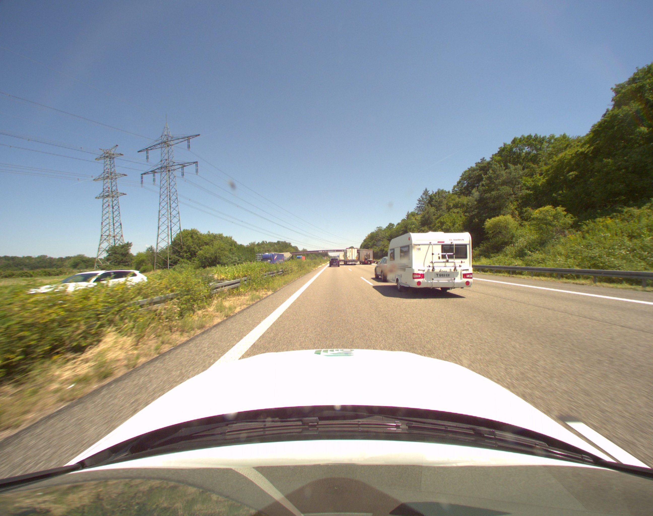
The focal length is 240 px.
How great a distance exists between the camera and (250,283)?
36.2 ft

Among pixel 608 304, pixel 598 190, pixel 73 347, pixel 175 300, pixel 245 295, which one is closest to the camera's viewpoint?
pixel 73 347

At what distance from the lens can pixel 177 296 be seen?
21.1 feet

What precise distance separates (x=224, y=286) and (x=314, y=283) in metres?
6.90

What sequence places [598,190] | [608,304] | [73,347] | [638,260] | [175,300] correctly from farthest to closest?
[598,190] > [638,260] > [608,304] > [175,300] > [73,347]

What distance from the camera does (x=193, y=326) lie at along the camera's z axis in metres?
5.37

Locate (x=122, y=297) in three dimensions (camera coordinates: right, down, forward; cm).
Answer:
(-398, 78, 467)

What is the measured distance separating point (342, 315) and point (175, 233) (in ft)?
282

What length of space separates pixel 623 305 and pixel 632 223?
48.2ft

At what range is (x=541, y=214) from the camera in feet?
68.2

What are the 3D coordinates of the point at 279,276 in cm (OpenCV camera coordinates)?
(-352, 133, 1648)

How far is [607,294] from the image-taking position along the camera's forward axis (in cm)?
918

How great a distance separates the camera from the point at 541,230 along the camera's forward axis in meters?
24.7

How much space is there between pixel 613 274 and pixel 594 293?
12.1ft

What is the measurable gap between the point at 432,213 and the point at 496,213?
93.7 ft

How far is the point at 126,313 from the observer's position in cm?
456

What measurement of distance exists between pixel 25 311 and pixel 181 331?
218 cm

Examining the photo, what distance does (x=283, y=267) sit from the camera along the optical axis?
19894 mm

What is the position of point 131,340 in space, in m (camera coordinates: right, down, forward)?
(-3.44, 1.43, 4.21)

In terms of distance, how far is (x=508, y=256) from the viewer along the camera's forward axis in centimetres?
2259

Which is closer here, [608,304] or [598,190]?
[608,304]

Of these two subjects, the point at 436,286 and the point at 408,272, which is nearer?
the point at 436,286
